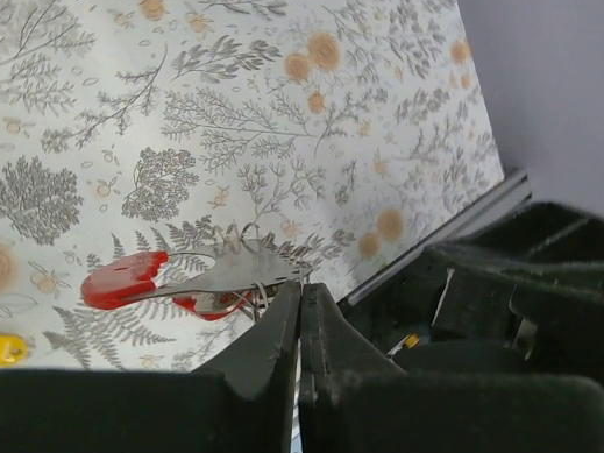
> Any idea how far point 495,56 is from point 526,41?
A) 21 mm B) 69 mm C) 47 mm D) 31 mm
C
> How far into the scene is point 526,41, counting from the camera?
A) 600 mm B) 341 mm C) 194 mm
A
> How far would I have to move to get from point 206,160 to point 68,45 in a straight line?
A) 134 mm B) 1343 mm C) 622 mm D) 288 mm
A
